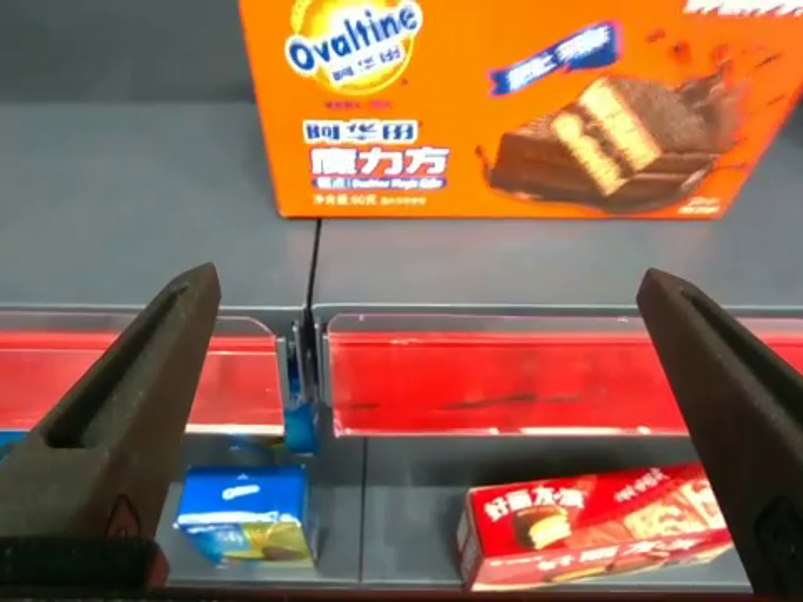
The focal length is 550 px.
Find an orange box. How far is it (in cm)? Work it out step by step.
Location: (531, 101)
Edge pixels: (258, 110), (790, 110)
Apparent size = 790 - 258 = 532 px
True size ~ 19.2 cm
Depth = focal length * true size / apparent size = 550 * 19.2 / 532 = 19.8 cm
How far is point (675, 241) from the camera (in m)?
0.223
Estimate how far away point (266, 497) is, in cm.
43.0
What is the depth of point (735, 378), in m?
0.089
